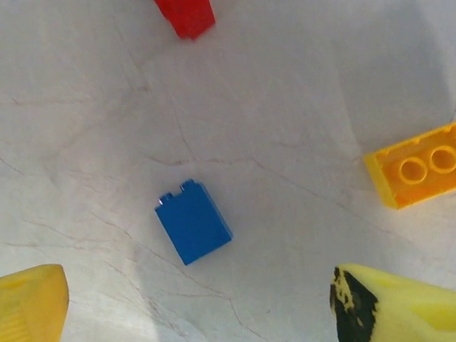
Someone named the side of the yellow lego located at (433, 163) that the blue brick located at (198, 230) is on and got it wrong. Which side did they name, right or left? right
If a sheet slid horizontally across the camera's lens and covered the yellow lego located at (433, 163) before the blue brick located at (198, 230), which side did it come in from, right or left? right
